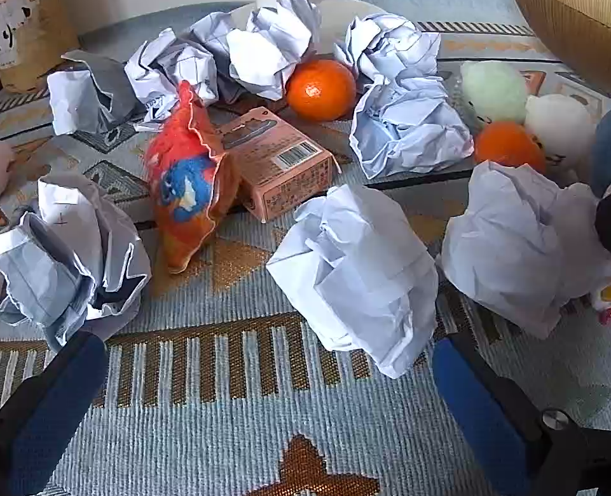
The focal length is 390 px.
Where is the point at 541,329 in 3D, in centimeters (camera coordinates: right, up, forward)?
(8.6, -3.0, 12.1)

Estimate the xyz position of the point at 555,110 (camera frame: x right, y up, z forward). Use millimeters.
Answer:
(123, 63, 152)

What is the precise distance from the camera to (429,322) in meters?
0.117

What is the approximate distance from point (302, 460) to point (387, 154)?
0.132 m

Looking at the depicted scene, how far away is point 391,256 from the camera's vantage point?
0.106 meters

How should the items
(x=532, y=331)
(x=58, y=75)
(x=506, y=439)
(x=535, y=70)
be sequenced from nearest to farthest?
(x=506, y=439) < (x=532, y=331) < (x=58, y=75) < (x=535, y=70)

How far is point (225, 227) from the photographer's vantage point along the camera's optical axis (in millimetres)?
173

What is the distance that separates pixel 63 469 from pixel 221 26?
0.246 m

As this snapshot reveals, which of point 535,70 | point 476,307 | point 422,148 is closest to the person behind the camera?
point 476,307

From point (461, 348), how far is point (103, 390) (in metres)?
0.122

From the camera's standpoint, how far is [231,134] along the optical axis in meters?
0.184

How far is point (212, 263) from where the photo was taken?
0.161 metres

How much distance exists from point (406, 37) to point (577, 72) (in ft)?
0.619

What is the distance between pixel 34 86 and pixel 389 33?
1.064 ft

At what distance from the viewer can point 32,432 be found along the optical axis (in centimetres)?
5.9

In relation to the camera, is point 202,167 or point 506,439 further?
point 202,167

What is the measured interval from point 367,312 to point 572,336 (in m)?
0.098

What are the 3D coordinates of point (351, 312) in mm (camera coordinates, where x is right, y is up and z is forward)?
(13, -18, 105)

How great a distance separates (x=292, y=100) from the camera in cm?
20.8

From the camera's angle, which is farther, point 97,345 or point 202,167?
point 202,167

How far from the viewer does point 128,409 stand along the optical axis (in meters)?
0.121

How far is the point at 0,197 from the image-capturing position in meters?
0.196

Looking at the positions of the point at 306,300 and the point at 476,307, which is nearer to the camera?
the point at 306,300
